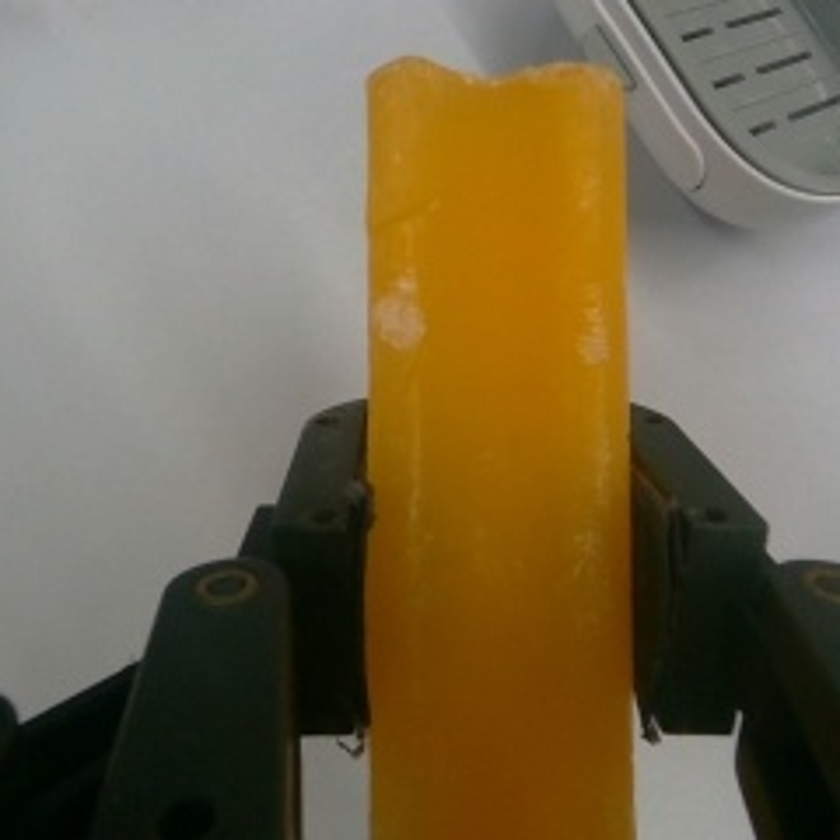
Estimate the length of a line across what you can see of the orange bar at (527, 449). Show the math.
Real size ≈ 2.9 cm
Edge pixels: (369, 449), (628, 449)
Apparent size = 628 - 369 = 259 px
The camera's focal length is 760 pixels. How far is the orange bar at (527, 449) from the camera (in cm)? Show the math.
Depth = focal length * real size / apparent size = 760 * 2.9 / 259 = 8.5 cm
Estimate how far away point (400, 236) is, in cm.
8.5
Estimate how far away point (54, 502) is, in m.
0.219
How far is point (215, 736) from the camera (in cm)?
5.2
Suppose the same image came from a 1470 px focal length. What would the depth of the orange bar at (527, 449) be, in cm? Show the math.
Depth = focal length * real size / apparent size = 1470 * 2.9 / 259 = 16.5 cm
